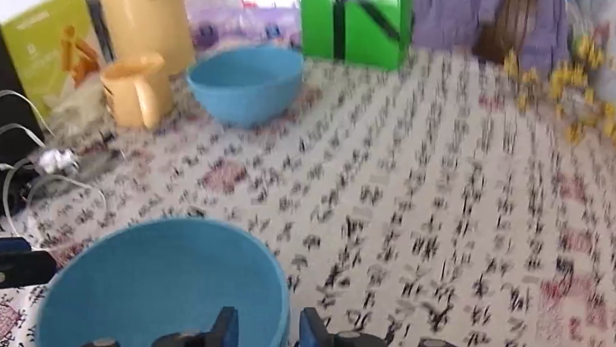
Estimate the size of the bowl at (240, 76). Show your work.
Actual size: about 12.7 cm
Edge pixels: (193, 93), (302, 81)
Size in the image = sqrt((302 - 193)^2 + (93 - 81)^2) = 110 px
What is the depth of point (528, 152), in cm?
40.4
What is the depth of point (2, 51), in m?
0.406
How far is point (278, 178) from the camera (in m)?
0.404
